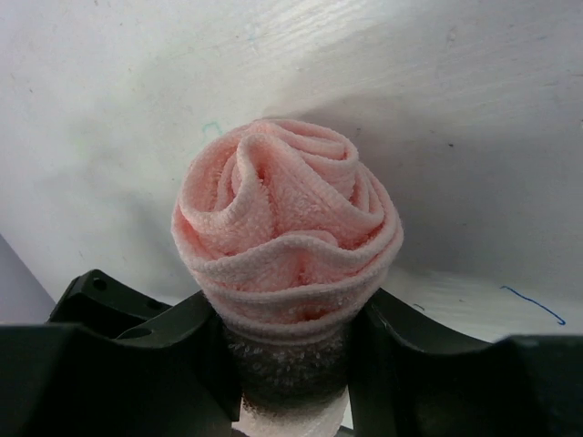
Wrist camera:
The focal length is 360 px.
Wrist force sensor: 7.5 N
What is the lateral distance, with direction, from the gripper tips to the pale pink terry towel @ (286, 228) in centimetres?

0.2 to the left

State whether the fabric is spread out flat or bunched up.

Bunched up and twisted

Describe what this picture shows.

A gripper with dark fingers holds a bunched-up pale pink towel above a whitish surface with a few small pen-like marks.

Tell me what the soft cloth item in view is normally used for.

It is normally used for drying or wiping things.

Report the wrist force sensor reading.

7.5 N

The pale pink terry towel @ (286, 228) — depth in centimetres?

9.5

